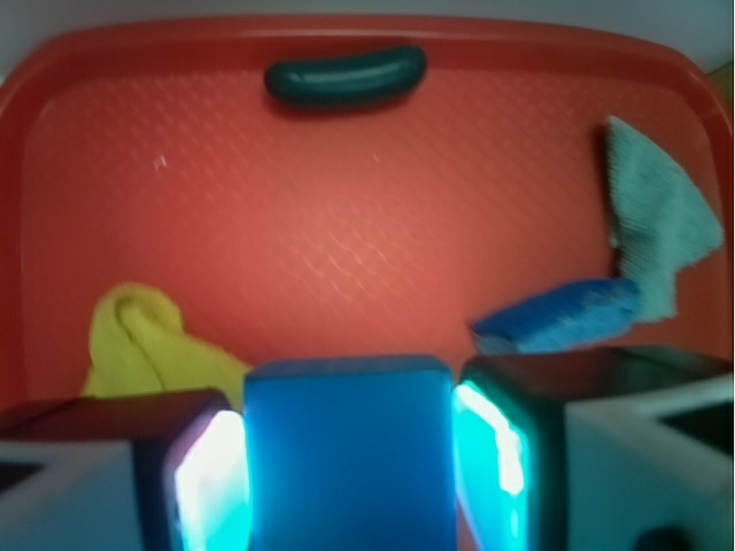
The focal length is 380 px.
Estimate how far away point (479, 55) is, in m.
0.180
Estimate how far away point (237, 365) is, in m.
0.163
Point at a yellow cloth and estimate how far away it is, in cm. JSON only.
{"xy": [144, 352], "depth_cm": 15.4}
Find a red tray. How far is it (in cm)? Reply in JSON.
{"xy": [302, 235], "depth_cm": 17.2}
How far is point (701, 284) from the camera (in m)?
0.193
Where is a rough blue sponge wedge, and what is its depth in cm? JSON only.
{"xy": [586, 312], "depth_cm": 15.8}
